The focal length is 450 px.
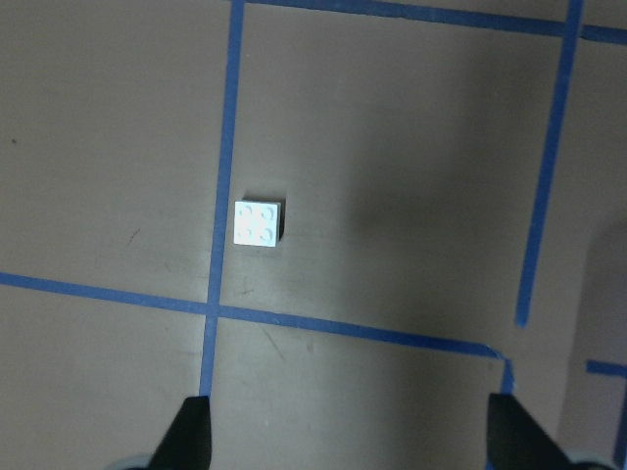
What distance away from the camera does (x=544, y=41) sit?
0.322 m

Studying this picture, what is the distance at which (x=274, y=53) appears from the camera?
33.8cm

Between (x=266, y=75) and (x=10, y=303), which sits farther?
(x=10, y=303)

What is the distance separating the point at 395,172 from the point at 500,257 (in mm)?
103

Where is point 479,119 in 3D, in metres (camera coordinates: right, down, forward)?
(0.120, -0.086, 0.333)

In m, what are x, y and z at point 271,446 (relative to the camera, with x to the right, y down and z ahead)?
(-0.037, 0.178, 0.384)

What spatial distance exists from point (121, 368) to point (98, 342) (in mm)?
30

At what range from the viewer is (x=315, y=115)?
0.342 m

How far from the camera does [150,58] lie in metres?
0.345

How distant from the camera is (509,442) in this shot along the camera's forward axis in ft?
0.420

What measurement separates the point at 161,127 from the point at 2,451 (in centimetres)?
32.5

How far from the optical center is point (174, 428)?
123mm

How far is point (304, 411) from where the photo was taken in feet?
1.237

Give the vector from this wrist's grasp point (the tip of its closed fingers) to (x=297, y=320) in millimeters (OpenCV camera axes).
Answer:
(-27, 10, 206)

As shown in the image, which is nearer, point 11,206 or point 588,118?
point 588,118

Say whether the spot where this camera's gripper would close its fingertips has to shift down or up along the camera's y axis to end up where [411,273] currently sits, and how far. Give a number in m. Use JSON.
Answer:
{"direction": "up", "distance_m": 0.029}

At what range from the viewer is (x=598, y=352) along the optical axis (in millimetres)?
351

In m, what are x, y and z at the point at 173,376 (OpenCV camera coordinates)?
(-0.119, 0.117, 0.381)

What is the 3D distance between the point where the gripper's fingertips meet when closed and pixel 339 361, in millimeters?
213

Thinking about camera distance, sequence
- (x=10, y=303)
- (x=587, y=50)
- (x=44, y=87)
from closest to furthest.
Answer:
1. (x=587, y=50)
2. (x=44, y=87)
3. (x=10, y=303)

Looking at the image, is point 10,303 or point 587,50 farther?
point 10,303

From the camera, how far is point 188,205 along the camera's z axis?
0.359m

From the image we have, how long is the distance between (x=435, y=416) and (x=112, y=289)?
11.18 inches

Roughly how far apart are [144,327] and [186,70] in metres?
0.208

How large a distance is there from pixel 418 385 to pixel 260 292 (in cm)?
14.8

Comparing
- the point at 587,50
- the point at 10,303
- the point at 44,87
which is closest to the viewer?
the point at 587,50

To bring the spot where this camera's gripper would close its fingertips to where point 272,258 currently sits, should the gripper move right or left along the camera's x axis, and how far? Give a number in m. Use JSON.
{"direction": "left", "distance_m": 0.047}
